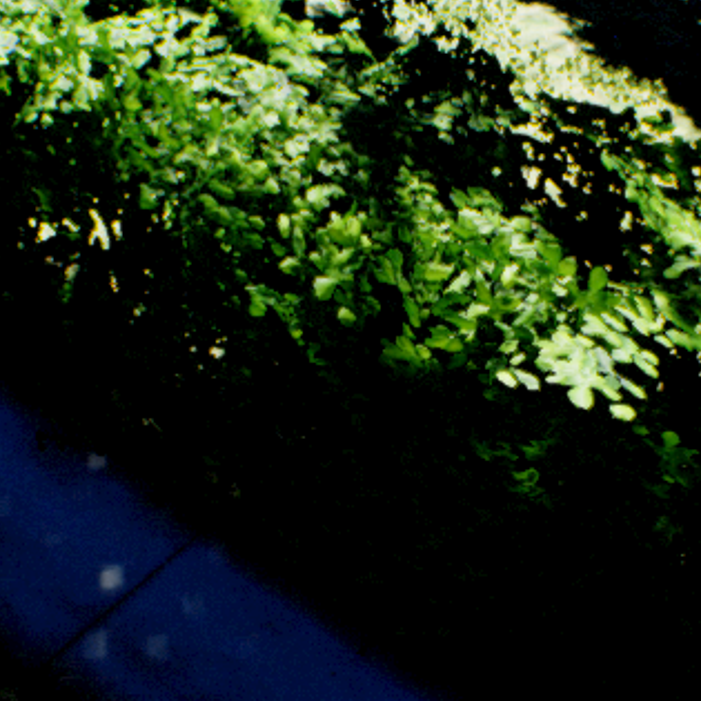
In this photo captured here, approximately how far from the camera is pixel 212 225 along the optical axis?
115 inches

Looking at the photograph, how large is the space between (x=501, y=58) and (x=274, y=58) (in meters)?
8.43

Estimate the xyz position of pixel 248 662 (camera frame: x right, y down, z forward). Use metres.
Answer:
(-0.52, 1.64, 3.62)

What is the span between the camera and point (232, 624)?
3.78 meters

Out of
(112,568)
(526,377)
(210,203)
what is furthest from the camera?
(112,568)

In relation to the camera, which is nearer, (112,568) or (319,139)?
(319,139)

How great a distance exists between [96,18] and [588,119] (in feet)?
9.75

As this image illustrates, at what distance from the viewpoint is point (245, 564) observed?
408 centimetres

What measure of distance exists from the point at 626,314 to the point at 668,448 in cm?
48

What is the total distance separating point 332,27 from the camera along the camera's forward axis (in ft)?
36.2

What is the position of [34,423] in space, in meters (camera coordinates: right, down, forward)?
(-1.97, 0.50, 4.76)

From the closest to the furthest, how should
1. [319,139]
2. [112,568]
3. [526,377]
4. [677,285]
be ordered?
[526,377], [677,285], [319,139], [112,568]

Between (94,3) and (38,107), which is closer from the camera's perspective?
(38,107)

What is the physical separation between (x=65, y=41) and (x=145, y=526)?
248 centimetres

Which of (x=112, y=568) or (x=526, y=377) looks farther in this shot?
(x=112, y=568)

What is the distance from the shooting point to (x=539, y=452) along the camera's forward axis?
258 cm

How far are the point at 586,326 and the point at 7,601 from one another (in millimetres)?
3294

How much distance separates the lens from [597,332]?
7.36ft

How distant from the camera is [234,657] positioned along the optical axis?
3640mm

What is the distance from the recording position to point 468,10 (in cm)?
1226

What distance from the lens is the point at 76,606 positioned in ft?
12.5

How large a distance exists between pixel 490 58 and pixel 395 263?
1540 mm

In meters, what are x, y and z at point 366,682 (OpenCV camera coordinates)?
(0.09, 1.76, 3.57)
